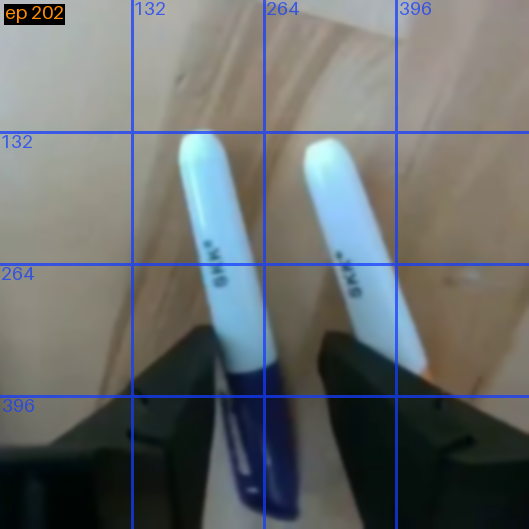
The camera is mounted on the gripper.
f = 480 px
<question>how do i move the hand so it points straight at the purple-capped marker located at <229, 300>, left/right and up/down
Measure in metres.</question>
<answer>0.010 metres left, 0.016 metres up.</answer>
